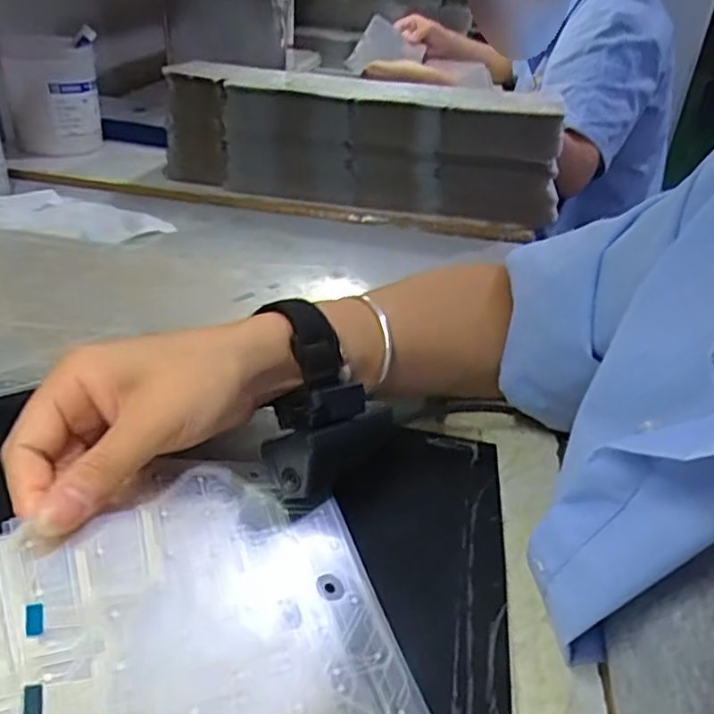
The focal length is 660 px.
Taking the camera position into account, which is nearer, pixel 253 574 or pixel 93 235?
pixel 253 574

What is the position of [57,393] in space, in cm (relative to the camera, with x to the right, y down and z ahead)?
(-12.3, 1.5, 27.0)

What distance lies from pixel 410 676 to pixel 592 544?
0.293 ft

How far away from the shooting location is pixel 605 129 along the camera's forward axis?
0.878 meters

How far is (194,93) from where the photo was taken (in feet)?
2.285

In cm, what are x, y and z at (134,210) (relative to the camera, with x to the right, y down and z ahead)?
(-22.1, -14.6, 65.3)

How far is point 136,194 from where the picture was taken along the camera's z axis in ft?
2.346

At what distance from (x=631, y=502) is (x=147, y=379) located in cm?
20.0

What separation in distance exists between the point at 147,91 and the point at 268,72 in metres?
0.451

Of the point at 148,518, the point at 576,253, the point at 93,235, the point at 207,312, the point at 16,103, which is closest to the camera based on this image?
the point at 148,518

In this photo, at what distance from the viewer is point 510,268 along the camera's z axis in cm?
40.1

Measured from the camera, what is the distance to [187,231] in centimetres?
62.7

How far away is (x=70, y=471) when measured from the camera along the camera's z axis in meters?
0.255

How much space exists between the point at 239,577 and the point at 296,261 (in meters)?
0.359

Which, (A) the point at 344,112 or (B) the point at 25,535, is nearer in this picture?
(B) the point at 25,535

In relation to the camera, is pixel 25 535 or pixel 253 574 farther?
pixel 253 574

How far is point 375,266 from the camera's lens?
0.603 metres

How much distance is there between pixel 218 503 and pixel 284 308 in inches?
3.99

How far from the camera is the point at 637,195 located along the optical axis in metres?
1.101

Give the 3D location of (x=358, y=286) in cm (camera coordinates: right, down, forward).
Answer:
(0.1, -6.1, 57.8)

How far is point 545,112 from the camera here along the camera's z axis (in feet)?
2.037

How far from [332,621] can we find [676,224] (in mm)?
220

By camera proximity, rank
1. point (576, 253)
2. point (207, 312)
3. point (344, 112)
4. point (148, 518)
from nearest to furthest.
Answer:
point (148, 518)
point (576, 253)
point (207, 312)
point (344, 112)
